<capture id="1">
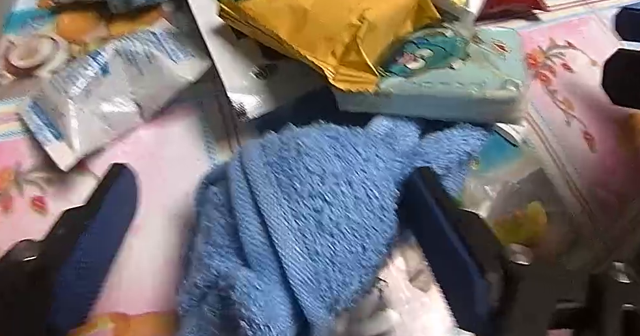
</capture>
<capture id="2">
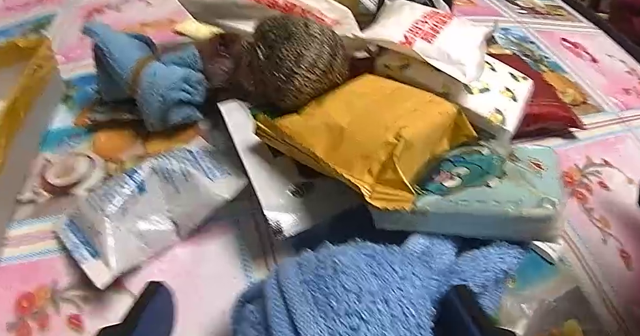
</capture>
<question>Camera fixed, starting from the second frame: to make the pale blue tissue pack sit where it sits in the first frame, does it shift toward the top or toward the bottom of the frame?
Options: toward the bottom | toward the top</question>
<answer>toward the top</answer>
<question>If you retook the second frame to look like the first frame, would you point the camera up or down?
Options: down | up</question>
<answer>down</answer>
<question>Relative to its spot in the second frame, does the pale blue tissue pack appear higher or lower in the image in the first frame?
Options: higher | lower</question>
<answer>higher</answer>
